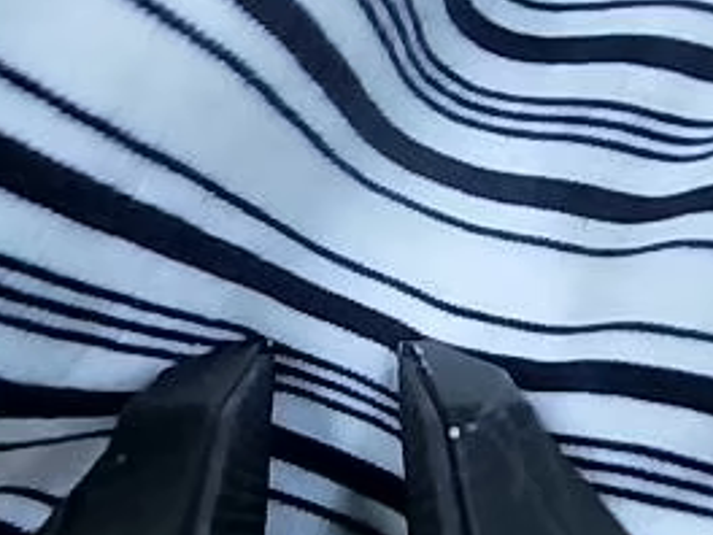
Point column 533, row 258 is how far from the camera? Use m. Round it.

0.10 m

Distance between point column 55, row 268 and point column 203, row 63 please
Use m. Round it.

0.03 m

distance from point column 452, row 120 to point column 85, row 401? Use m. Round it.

0.06 m

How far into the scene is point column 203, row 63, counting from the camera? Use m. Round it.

0.10 m

